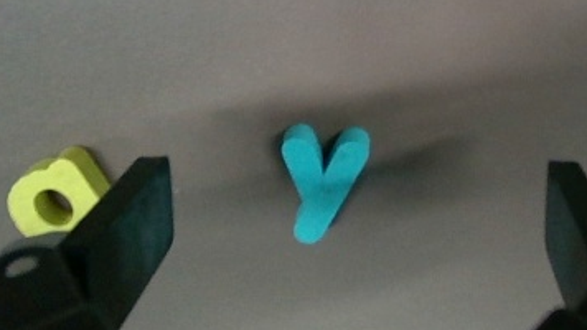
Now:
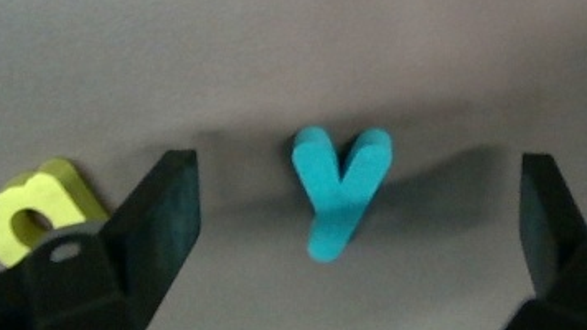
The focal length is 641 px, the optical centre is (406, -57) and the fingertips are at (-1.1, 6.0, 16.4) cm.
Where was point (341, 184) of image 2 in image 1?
[324, 176]
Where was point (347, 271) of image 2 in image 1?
[329, 250]
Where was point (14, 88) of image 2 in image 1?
[39, 84]
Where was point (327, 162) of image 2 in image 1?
[312, 156]
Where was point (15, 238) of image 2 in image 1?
[38, 215]
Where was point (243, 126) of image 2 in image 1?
[240, 118]
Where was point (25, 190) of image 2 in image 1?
[47, 173]
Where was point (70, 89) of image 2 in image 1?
[88, 86]
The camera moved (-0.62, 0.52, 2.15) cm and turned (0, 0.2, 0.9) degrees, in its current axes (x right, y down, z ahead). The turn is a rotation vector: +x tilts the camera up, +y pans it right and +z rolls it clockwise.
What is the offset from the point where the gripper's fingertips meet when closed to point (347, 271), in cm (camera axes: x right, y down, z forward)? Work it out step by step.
In image 1: (329, 250)
Lens distortion: small
Without the rotation = (329, 250) rotated by (0, -0.2, -0.9) degrees = (332, 251)
Parallax in y = 251 - 271 = -20 px
Pixels from centre = 251 - (-57) = 308 px
Depth = (focal length × move down - pixels from centre × move ahead) / parallax = (641 × 0.52 - 308 × 2.15) / (-20) = (333.32 - 662.2) / (-20) = -328.88 / (-20) = 16.4 cm
Right of the camera = (x - centre x) × depth / focal length = (347 - 406) × 16.4 / 641 = -1.5 cm
Down from the camera = (y - centre y) × depth / focal length = (271 - (-57)) × 16.4 / 641 = 8.4 cm
From the fingertips = (right, down, depth) - fingertips = (-1.5, 8.4, 16.4) - (-1.1, 6.0, 16.4) = (-0.4, 2.4, 0.0) cm
Between the fingers? no
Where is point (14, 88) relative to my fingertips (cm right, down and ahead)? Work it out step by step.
In image 1: (39, 84)
Lens distortion: small
Without the rotation = (39, 84) rotated by (0, -0.2, -0.9) degrees = (38, 90)
Parallax in x = 38 - 14 = 24 px
Pixels from centre = 38 - 406 = -368 px
Depth = (focal length × move right - pixels from centre × move ahead) / parallax = (641 × (-0.62) - (-368) × 2.15) / 24 = (-397.42 - (-791.2)) / 24 = 393.78 / 24 = 16.4 cm
Right of the camera ≈ -10.2 cm
Down from the camera ≈ 3.8 cm
From the fingertips = (right, down, depth) - fingertips = (-10.2, 3.8, 16.4) - (-1.1, 6.0, 16.4) = (-9.1, -2.2, 0.0) cm
Between the fingers? no
